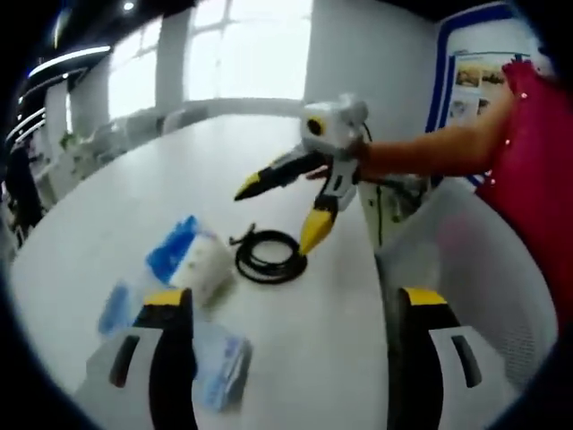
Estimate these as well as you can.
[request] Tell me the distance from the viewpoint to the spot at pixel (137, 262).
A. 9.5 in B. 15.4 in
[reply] A.
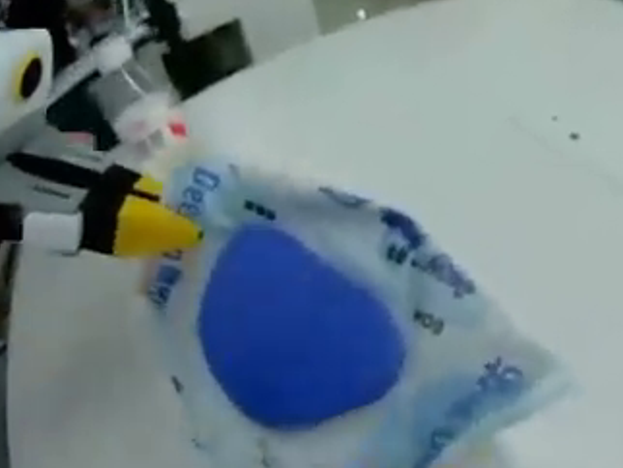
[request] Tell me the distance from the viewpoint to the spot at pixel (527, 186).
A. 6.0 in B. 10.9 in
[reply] B.
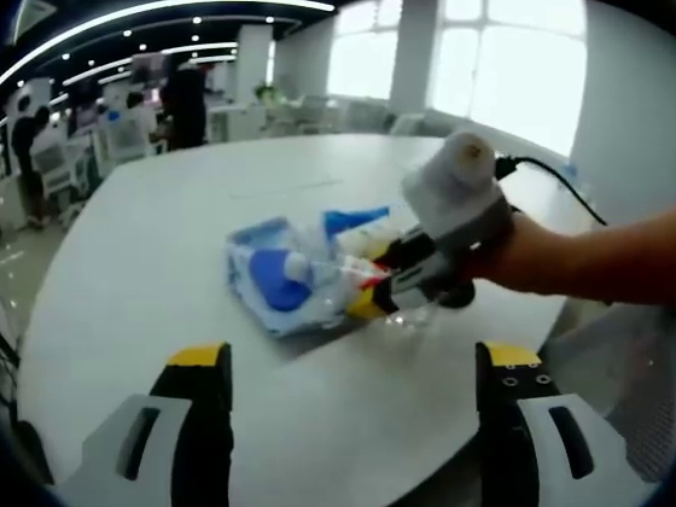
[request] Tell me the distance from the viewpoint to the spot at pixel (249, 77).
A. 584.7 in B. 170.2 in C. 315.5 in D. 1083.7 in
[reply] B.
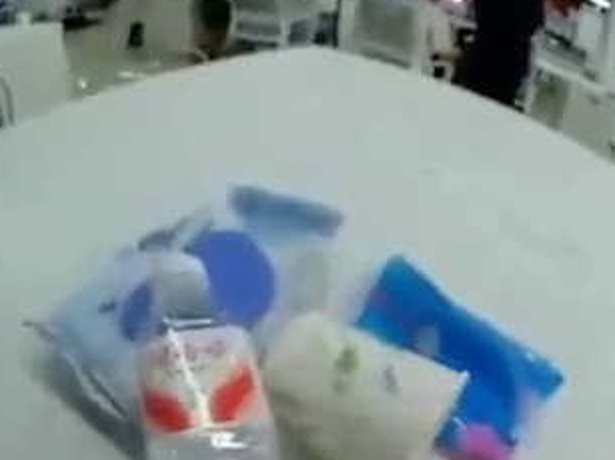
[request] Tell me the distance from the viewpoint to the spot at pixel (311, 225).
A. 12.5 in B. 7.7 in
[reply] A.
